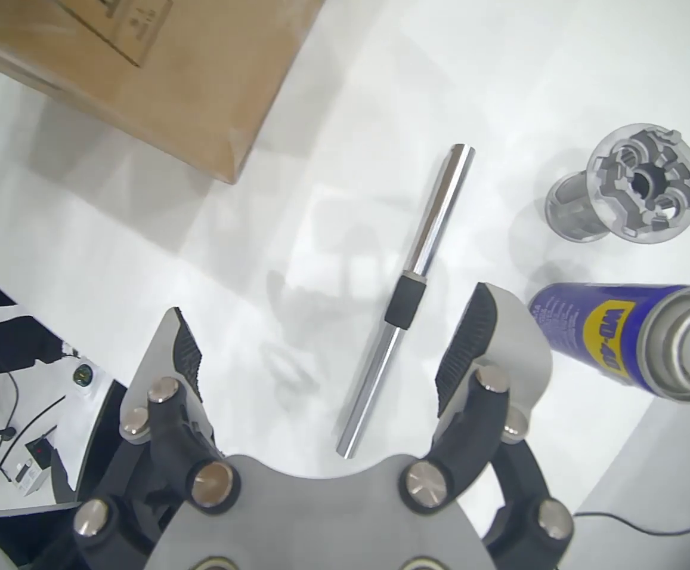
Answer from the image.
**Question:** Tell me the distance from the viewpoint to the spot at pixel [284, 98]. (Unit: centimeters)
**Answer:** Close to 22 cm.

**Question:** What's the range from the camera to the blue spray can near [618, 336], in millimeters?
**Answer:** Roughly 116 mm from the viewpoint.

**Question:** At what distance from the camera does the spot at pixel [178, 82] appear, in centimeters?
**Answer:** 14 cm, roughly.

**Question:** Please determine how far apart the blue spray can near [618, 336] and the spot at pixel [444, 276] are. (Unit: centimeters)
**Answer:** Approximately 10 cm.

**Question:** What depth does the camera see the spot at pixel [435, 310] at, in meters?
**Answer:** Roughly 0.21 m.

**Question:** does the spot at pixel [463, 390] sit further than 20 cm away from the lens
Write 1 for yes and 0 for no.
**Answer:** 0

